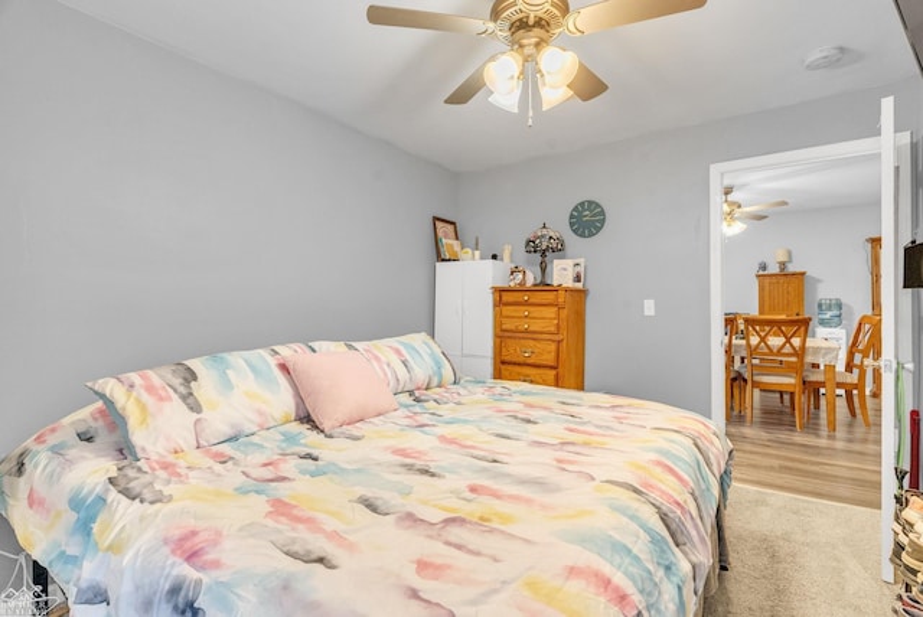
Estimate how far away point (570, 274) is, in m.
3.63
